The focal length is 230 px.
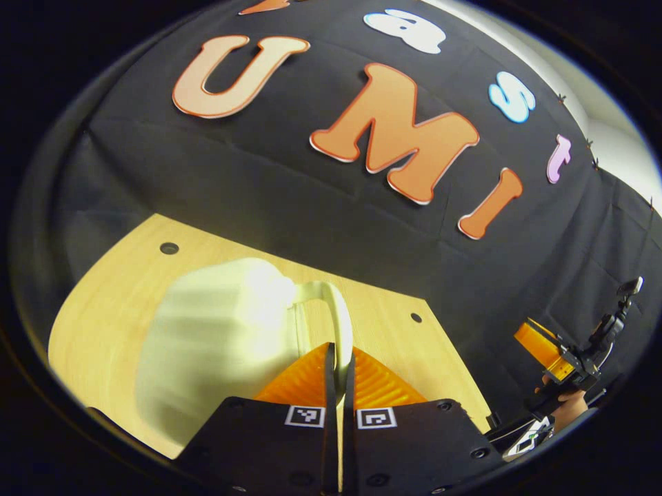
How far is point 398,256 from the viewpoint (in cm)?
71.1

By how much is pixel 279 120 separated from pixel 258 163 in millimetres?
140

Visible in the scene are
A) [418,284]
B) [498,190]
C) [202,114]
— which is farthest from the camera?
[418,284]

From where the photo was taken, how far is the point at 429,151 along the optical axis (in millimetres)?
493

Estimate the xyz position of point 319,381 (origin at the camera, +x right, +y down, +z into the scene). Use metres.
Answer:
(-0.006, 0.074, 0.088)

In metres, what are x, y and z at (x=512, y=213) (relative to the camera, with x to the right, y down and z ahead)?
(0.618, -0.141, 0.561)

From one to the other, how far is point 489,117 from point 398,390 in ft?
2.325

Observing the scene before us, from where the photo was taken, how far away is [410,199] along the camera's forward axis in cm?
58.2

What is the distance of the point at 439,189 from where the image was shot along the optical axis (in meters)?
0.557

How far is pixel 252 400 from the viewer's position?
2.47 inches

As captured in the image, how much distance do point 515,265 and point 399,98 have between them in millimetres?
837

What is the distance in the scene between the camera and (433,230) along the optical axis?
636mm

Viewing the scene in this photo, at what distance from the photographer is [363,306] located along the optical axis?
2.339ft

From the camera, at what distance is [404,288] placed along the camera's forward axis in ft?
2.651

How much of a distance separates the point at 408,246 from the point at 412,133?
39.9 cm

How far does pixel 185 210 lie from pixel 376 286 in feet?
2.458

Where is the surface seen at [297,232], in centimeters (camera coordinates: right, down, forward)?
(-10.2, -5.4, 66.5)

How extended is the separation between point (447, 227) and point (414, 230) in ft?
0.359

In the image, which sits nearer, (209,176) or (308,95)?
(308,95)

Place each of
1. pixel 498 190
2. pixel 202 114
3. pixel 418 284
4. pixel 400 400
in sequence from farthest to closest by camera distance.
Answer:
pixel 418 284
pixel 498 190
pixel 202 114
pixel 400 400

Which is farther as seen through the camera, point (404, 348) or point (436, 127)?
point (404, 348)

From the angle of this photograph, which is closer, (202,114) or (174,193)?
(202,114)

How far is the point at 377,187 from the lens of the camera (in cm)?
56.8
